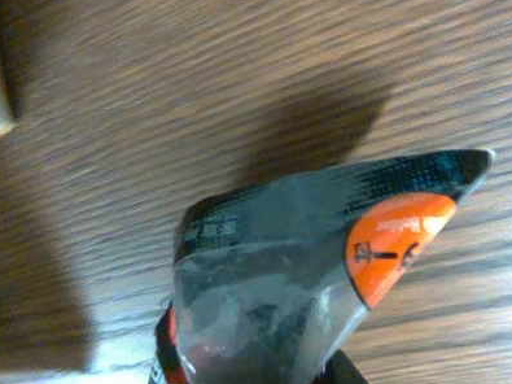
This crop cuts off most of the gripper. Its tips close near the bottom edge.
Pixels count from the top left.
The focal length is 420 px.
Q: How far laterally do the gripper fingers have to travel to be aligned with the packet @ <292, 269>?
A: 0.3 cm right
